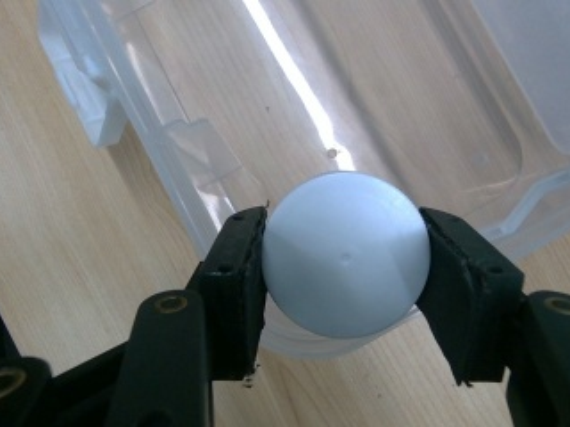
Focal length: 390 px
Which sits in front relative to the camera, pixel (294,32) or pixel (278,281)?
pixel (278,281)

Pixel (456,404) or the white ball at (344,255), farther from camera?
pixel (456,404)

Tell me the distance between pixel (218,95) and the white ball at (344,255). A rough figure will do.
19 centimeters

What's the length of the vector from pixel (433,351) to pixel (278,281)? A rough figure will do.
18 centimeters

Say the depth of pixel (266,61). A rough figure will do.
24 centimeters

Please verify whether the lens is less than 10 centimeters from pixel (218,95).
no

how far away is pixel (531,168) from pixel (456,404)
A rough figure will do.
15 centimeters

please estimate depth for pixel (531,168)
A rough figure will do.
23 centimeters

